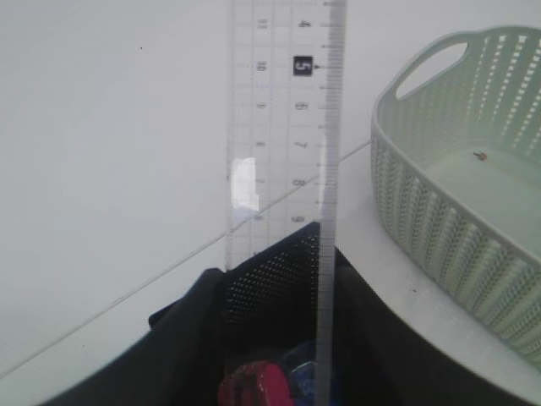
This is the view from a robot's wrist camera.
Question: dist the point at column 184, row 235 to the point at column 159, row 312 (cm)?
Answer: Approximately 14.9 centimeters.

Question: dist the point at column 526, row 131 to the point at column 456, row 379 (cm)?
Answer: Approximately 28.6 centimeters.

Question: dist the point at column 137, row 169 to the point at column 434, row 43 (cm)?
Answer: Approximately 23.4 centimeters.

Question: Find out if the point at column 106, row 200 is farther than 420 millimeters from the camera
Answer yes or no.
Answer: No.

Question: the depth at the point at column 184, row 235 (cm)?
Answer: Approximately 29.4 centimeters.

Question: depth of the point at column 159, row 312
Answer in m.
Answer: Approximately 0.146 meters.

